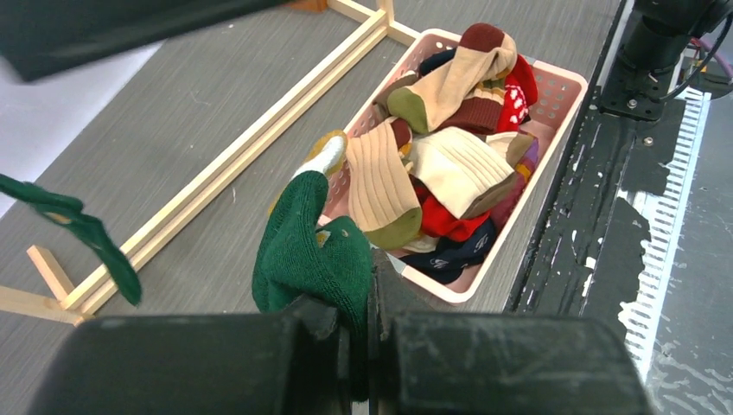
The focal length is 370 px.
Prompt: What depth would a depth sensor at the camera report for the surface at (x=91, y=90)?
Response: 24.7 inches

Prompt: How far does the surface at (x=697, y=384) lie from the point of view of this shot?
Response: 13.5 inches

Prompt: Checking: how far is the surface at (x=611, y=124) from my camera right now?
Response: 18.5 inches

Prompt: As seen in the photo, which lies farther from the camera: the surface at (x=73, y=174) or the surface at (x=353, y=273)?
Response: The surface at (x=73, y=174)

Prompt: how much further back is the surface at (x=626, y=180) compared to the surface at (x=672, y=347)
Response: 3.1 inches

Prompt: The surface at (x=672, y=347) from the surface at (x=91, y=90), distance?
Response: 34.5 inches

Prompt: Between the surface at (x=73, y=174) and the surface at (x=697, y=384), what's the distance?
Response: 32.7 inches

